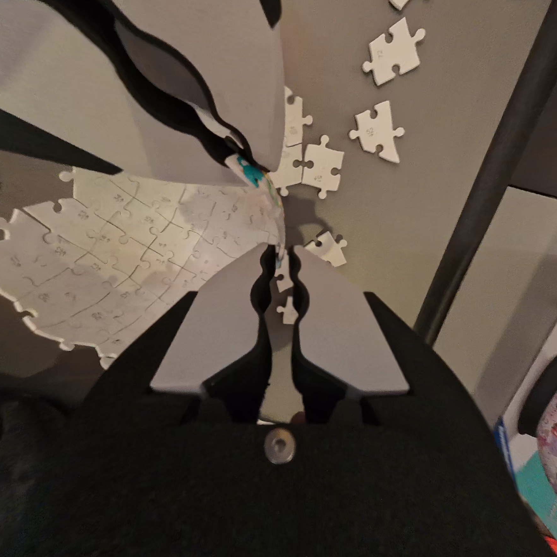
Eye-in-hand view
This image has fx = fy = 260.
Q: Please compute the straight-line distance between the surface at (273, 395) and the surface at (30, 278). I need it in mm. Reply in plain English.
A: About 196mm.
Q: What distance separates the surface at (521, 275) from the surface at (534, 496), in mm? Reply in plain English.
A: It comes to 170mm.
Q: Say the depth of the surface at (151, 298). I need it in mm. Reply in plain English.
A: I'd estimate 170mm.
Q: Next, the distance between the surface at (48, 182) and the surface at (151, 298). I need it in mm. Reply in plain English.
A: Around 127mm, point to point.
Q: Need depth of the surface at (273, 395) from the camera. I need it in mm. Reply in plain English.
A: Looks like 241mm.
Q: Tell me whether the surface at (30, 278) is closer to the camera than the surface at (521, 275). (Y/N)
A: Y
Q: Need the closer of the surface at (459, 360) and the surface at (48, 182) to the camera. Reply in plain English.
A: Going with the surface at (48, 182).
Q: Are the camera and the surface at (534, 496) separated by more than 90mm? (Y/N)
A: Y
